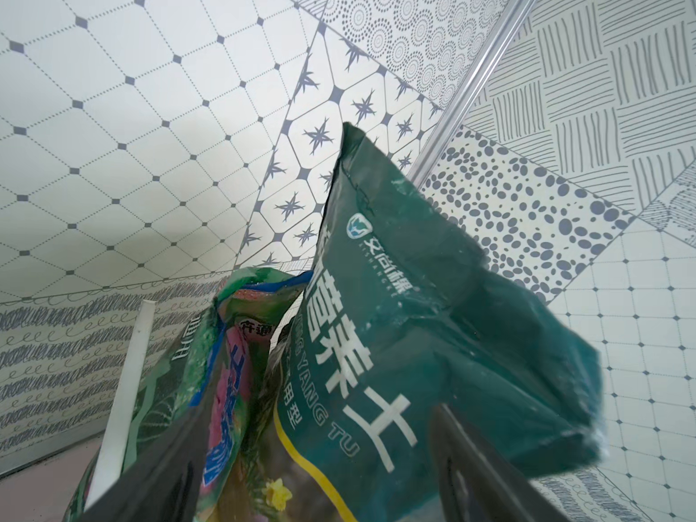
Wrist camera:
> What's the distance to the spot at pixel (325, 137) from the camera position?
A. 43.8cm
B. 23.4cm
A
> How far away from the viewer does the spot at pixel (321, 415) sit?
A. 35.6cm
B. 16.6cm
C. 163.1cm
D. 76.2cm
B
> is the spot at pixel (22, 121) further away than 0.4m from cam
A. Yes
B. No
B
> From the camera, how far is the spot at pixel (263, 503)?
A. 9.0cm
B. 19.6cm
B
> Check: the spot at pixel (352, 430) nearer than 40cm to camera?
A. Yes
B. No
A
